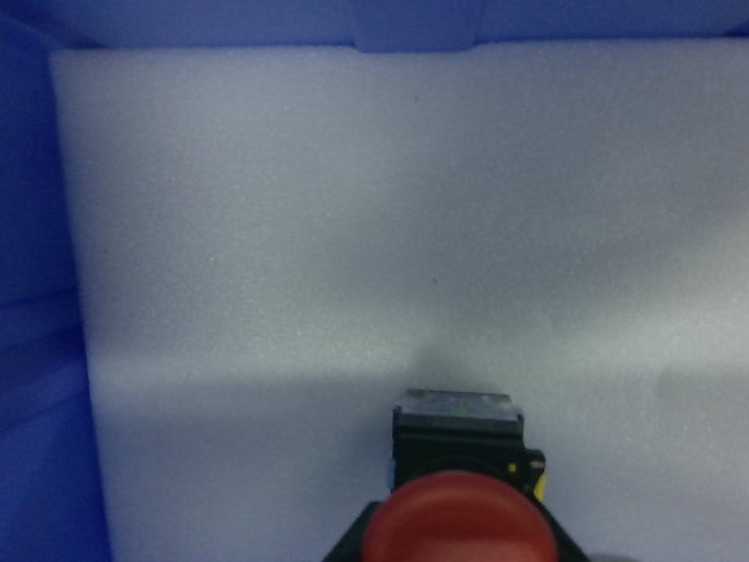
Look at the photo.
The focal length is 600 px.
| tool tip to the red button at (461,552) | 3.9 cm. |
